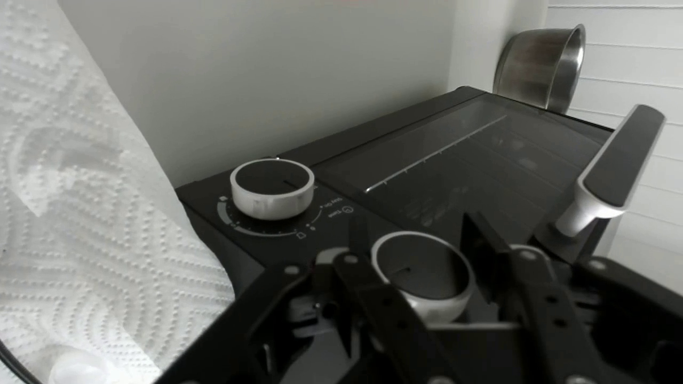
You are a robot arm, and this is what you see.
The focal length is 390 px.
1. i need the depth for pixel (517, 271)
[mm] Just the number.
115
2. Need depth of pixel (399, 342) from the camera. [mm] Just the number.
81
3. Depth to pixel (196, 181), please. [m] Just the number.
0.265
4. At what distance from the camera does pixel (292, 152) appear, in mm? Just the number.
304
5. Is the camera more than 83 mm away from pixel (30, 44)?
Yep.
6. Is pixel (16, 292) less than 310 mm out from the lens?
Yep.
